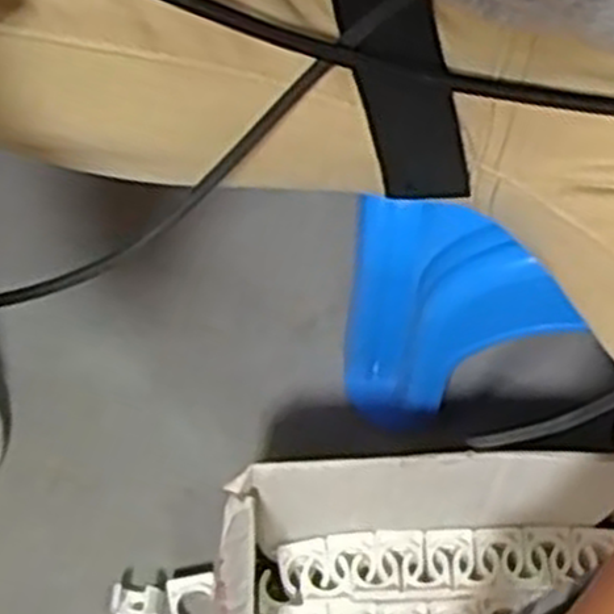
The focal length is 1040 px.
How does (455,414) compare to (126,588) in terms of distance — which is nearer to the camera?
(126,588)

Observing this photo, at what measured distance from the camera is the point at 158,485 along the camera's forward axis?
605 mm

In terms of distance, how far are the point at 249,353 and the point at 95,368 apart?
9.3cm

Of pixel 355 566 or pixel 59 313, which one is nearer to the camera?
pixel 355 566

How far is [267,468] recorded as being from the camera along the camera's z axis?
48.1 centimetres

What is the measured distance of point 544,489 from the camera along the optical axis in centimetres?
50.6

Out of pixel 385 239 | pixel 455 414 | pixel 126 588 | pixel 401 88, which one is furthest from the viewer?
pixel 455 414

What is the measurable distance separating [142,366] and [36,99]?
12.12 inches

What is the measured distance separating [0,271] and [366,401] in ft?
0.800

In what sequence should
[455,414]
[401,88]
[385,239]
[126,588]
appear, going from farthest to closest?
[455,414], [126,588], [385,239], [401,88]

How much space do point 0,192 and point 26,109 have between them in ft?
1.154

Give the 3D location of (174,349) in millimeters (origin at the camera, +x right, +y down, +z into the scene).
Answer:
(-81, 27, 650)

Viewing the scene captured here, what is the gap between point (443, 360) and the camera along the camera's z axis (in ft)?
1.744

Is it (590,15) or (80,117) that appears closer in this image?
(590,15)

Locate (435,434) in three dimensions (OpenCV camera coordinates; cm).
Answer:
(7.8, 7.7, 61.8)

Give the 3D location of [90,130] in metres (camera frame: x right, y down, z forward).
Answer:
(-0.074, -0.060, 0.371)

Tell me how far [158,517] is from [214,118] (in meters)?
0.295

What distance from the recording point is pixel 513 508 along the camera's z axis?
52.4cm

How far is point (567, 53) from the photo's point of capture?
0.324 meters

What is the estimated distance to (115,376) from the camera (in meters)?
0.644

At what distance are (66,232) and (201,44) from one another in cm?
35.4

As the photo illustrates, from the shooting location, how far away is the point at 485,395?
2.057 ft

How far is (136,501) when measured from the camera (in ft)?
1.972
